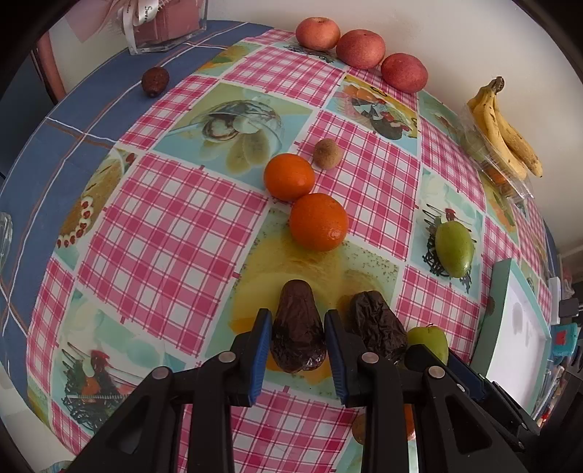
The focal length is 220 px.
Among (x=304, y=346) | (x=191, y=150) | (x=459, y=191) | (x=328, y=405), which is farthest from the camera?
(x=459, y=191)

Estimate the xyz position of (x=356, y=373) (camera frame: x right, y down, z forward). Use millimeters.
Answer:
(22, 43, 72)

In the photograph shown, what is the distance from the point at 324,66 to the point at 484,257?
0.328 meters

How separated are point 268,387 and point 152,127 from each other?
0.804ft

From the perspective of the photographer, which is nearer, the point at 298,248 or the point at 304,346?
the point at 304,346

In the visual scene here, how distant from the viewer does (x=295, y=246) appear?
157 millimetres

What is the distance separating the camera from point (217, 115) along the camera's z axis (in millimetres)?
173

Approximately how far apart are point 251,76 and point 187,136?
11.6 centimetres

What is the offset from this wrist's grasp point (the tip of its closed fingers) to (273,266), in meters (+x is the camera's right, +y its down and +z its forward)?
(-0.015, -0.028, 0.020)

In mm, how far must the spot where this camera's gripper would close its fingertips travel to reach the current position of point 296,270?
34

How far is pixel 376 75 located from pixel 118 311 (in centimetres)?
44.4

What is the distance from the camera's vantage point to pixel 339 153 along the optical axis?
165 mm

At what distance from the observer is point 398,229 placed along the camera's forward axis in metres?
0.180

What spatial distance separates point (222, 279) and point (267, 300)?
32mm

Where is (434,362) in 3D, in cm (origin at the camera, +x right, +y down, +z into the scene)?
(8.8, 6.7, 10.9)

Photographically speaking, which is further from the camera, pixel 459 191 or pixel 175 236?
pixel 459 191

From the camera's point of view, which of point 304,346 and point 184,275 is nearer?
point 304,346

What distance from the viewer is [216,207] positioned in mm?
152

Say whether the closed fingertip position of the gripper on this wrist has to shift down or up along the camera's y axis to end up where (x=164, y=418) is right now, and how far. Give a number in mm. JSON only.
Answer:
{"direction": "down", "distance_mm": 16}

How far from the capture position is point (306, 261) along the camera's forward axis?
0.512ft

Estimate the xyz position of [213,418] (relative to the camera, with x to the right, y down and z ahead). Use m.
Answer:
(-0.023, 0.046, 0.048)

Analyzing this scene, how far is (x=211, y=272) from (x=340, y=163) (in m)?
0.141

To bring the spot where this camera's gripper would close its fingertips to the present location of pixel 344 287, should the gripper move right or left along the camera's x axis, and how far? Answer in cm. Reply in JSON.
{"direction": "right", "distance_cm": 3.6}

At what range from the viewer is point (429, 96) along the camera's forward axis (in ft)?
0.927

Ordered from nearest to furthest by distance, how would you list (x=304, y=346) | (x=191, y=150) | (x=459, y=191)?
(x=304, y=346) < (x=191, y=150) < (x=459, y=191)

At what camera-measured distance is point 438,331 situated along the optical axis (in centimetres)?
13.2

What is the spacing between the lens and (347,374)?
7.3cm
